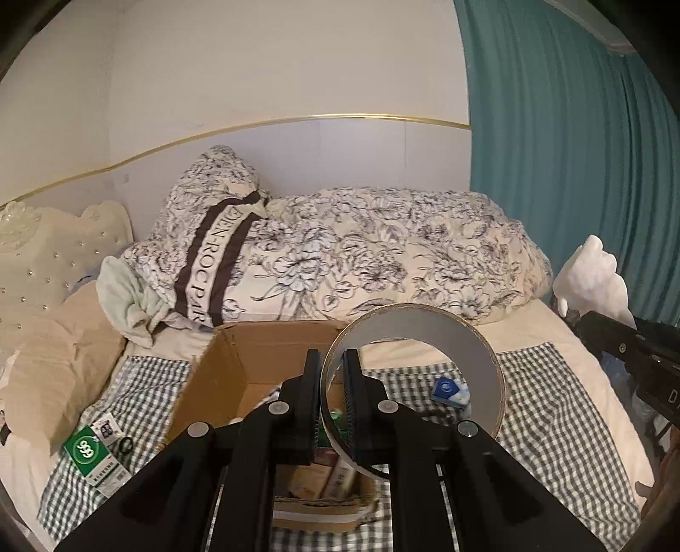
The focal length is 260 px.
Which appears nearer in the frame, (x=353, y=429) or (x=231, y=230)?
(x=353, y=429)

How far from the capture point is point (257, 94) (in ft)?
3.089

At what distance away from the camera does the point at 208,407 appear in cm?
32.6

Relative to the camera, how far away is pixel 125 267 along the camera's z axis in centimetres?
58.4

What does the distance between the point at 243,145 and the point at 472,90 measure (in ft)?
3.820

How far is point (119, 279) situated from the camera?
56.5cm

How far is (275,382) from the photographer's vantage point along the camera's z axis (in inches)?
18.44

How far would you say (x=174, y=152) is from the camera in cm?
108.1

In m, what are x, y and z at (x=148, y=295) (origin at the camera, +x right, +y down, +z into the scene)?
(-0.485, 0.011, 0.584)

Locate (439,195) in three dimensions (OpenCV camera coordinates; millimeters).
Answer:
(370, -323, 786)

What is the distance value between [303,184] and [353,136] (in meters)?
0.328

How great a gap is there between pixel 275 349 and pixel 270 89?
1.166 meters

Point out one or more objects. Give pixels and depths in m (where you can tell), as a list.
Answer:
- checked cloth (548,429)
- green packet (91,457)
- open cardboard box (221,382): 0.380 m
- small blue packet (448,389): 0.416 m
- wide tape roll (414,374): 0.479 m

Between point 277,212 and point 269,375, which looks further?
point 277,212

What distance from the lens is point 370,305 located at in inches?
21.02

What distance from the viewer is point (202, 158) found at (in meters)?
0.805

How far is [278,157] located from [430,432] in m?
1.253

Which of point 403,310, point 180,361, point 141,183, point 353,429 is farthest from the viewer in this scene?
point 141,183
